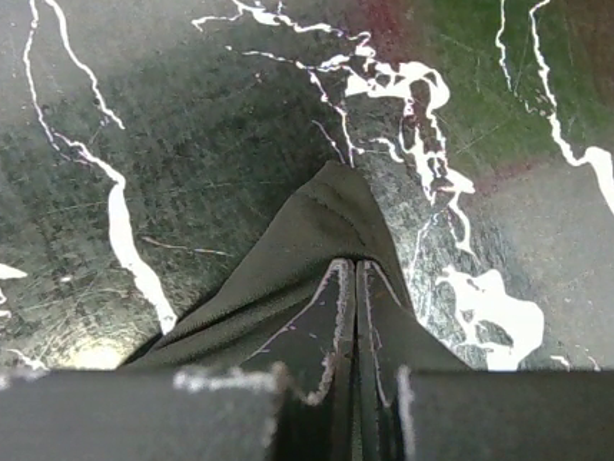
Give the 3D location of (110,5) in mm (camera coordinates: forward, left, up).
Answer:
(159, 55, 63)

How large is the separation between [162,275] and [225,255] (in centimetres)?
1.9

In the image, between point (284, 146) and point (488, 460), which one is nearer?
point (488, 460)

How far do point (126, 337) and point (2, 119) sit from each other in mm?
70

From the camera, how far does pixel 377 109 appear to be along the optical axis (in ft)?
0.542

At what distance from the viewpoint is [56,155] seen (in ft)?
0.533

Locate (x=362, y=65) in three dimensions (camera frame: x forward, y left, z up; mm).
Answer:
(164, -17, 49)

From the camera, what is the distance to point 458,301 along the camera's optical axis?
17.2 centimetres

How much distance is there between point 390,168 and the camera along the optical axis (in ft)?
0.548

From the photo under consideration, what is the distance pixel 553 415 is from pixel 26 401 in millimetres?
31

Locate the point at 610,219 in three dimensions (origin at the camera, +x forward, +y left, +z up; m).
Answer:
(0.172, -0.098, 0.003)

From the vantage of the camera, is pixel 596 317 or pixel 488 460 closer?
pixel 488 460

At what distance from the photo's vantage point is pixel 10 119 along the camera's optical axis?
0.161 meters

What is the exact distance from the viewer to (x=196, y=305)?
0.168 meters

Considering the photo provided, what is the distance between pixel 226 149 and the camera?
0.164 metres

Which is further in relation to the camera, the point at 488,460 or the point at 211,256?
the point at 211,256

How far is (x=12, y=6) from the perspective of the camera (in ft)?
0.519

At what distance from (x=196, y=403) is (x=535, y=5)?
169 millimetres

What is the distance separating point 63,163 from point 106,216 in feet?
0.061

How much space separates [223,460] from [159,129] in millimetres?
132

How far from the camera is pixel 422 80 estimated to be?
165 millimetres
